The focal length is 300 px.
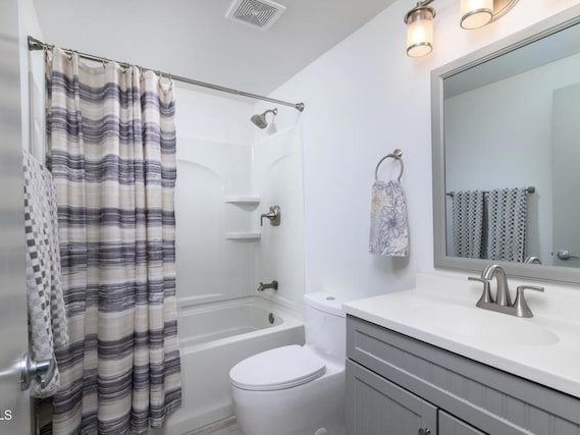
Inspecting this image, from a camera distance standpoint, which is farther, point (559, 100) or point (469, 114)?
point (469, 114)

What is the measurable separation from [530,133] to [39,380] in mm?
1747

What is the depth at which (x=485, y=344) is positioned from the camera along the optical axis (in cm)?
81

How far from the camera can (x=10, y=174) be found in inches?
23.4

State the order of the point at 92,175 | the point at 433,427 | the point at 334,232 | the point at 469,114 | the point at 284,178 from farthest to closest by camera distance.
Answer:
the point at 284,178 → the point at 334,232 → the point at 92,175 → the point at 469,114 → the point at 433,427

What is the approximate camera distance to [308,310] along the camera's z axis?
183cm

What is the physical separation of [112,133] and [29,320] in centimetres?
103

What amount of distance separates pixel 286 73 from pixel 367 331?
79.6 inches

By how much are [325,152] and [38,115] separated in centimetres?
163

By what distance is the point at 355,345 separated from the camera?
1.19 m

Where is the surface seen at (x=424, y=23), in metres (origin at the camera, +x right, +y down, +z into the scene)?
(0.59, -0.85, 1.33)

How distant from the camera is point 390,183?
1540mm

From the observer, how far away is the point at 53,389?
1.09 metres

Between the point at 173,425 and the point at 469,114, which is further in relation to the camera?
the point at 173,425

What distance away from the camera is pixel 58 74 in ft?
5.04

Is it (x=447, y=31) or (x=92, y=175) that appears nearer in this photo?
(x=447, y=31)

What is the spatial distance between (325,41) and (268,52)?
0.39 meters

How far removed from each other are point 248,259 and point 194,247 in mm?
536

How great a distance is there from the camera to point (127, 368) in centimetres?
166

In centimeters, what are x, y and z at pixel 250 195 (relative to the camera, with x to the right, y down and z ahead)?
(-39, -22, 302)

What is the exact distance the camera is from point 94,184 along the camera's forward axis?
1.64 metres

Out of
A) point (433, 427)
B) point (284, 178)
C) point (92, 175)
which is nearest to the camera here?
point (433, 427)

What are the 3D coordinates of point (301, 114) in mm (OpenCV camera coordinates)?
(89, -798, 2354)
